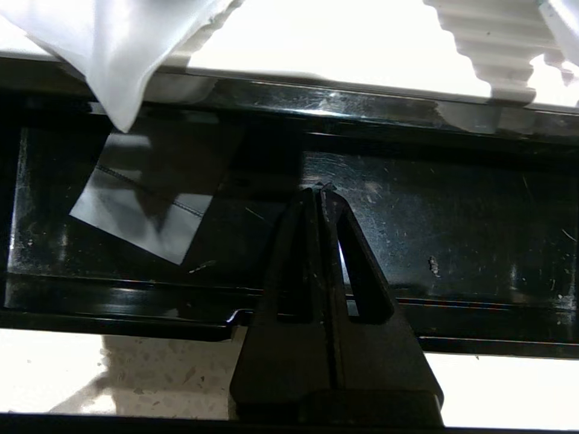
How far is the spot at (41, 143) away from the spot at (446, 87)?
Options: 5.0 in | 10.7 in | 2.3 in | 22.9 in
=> 5.0 in
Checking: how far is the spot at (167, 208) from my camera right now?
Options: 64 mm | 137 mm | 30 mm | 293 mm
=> 137 mm
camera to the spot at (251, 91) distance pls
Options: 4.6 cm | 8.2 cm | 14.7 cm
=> 8.2 cm
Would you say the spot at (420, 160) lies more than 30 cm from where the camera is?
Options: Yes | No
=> No
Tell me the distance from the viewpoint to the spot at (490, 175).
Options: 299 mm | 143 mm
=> 143 mm
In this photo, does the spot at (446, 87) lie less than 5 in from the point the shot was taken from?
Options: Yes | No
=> Yes
